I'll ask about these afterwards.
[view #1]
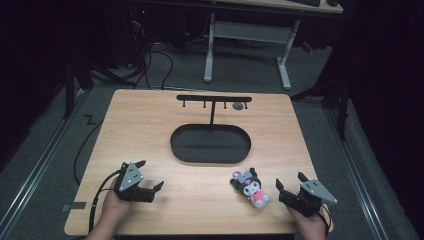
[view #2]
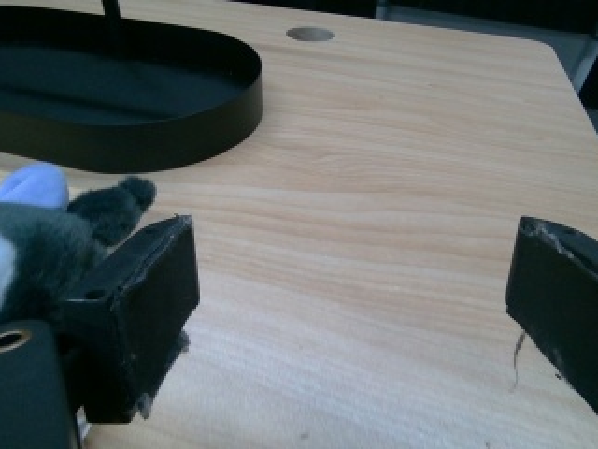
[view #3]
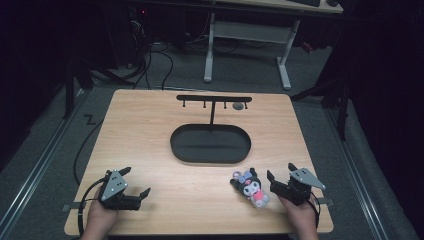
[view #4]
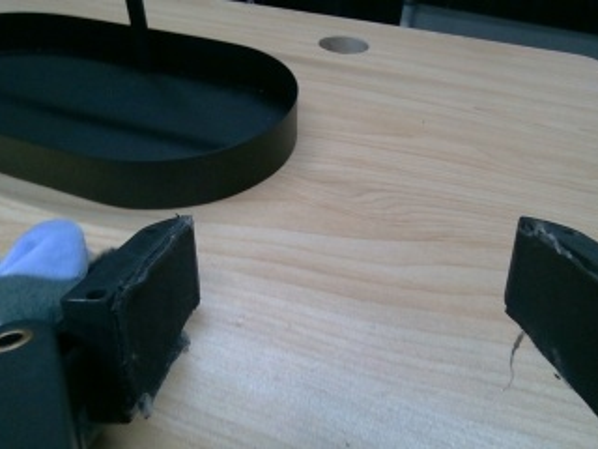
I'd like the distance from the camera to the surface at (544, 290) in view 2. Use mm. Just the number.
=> 81
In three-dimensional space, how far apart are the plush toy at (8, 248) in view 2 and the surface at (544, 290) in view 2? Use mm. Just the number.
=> 138
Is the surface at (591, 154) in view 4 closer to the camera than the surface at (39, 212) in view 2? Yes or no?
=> No.
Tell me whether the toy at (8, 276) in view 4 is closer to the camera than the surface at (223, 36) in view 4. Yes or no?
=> Yes.
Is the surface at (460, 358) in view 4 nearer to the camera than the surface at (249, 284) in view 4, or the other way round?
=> surface at (460, 358) in view 4
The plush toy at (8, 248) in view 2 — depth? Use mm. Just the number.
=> 118
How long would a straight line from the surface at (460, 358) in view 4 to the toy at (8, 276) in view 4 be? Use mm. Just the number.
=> 151
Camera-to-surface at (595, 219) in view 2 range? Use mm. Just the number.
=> 208
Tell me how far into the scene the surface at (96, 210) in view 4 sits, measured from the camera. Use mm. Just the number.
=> 208
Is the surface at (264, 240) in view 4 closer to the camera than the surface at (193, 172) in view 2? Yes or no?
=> Yes.
